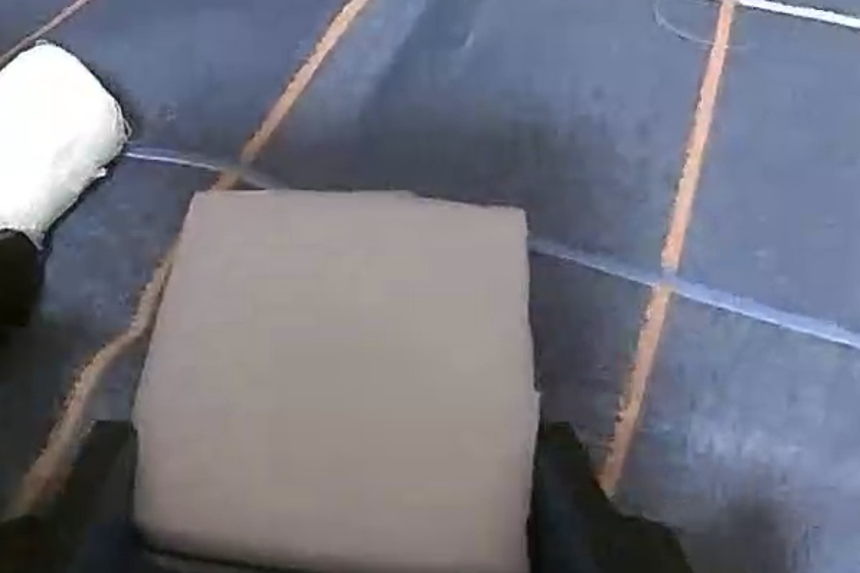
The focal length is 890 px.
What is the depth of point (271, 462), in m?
0.11
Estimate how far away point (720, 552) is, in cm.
11.6
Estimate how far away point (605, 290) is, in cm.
15.2
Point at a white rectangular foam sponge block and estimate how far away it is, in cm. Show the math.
Position in the image: (334, 415)
Opposite edges: (143, 372), (538, 401)
Size in the image = sqrt((538 - 143)**2 + (401 - 372)**2) = 396 px
True size ~ 5.4 cm
Depth = focal length * true size / size in the image = 890 * 5.4 / 396 = 12.1 cm
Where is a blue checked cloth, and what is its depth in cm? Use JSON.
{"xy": [728, 64], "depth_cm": 18.3}
